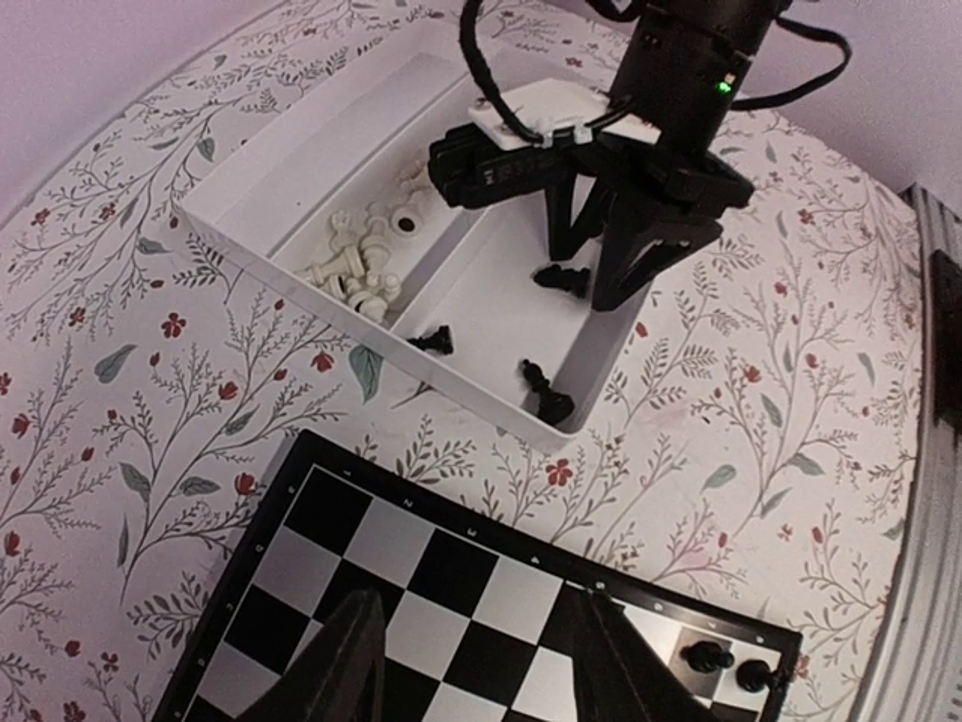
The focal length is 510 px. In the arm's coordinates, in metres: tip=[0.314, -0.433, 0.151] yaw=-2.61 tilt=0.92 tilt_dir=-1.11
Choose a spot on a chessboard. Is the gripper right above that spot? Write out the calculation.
Chessboard: at (475, 593)
Where the gripper would land: (450, 603)
Offset right in the picture ≈ 0.011 m
Offset up in the picture ≈ 0.005 m
Picture right, in the arm's axes = (cos(yaw), sin(yaw)) = (cos(-2.61), sin(-2.61)) = (-0.862, -0.507)
Picture up, in the arm's axes = (-sin(yaw), cos(yaw)) = (0.507, -0.862)
Move = offset right * picture right + offset up * picture up = 0.011 * (-0.862, -0.507) + 0.005 * (0.507, -0.862) = (-0.007, -0.010) m
New position = tip + move = (0.314, -0.433) + (-0.007, -0.010) = (0.307, -0.443) m
Distance to move = sqrt((-0.007)^2 + (-0.010)^2) = 0.012 m
Lined up (within 0.02 m)? 0.012 < 0.02, so yes
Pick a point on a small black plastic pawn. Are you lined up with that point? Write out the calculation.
Small black plastic pawn: at (556, 406)
Where the gripper would land: (450, 603)
Offset right in the picture ≈ 0.051 m
Offset up in the picture ≈ 0.095 m
Picture right, in the arm's axes = (cos(yaw), sin(yaw)) = (cos(-2.61), sin(-2.61)) = (-0.862, -0.507)
Picture up, in the arm's axes = (-sin(yaw), cos(yaw)) = (0.507, -0.862)
Move = offset right * picture right + offset up * picture up = 0.051 * (-0.862, -0.507) + 0.095 * (0.507, -0.862) = (0.004, -0.108) m
New position = tip + move = (0.314, -0.433) + (0.004, -0.108) = (0.318, -0.541) m
Distance to move = sqrt(0.004^2 + (-0.108)^2) = 0.108 m
Lined up (within 0.02 m)? 0.108 >= 0.02, so no
